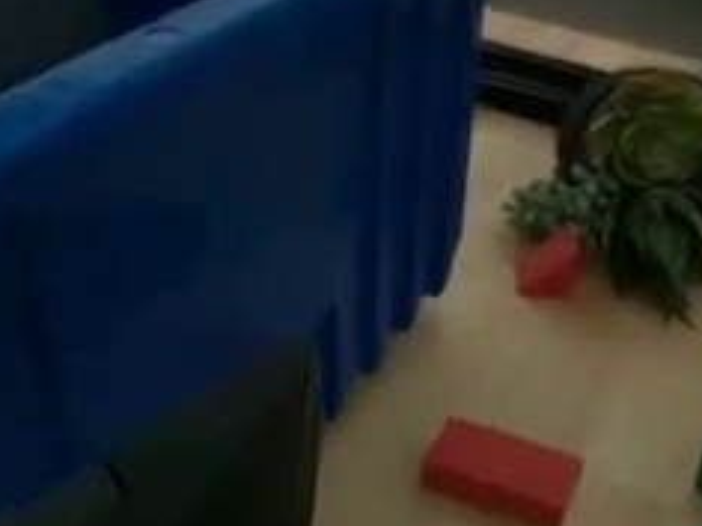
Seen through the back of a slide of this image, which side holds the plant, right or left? Left
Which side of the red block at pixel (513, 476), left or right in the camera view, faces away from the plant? Left
